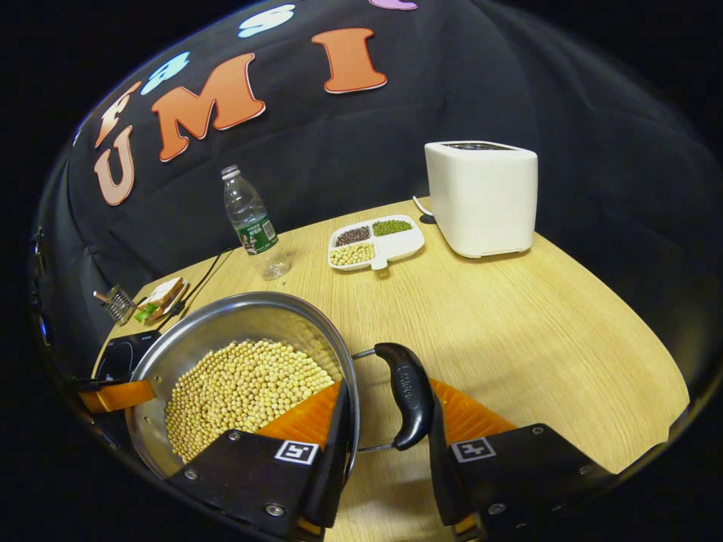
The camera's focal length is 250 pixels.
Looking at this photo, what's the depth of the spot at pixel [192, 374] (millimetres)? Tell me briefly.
The camera is 201 mm from the spot at pixel [192, 374].
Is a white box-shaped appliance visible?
Yes.
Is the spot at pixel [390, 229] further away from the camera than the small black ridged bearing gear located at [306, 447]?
I can't find the small black ridged bearing gear in this picture.
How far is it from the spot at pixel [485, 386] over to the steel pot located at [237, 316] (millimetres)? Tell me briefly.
Roughly 245 mm in a straight line.
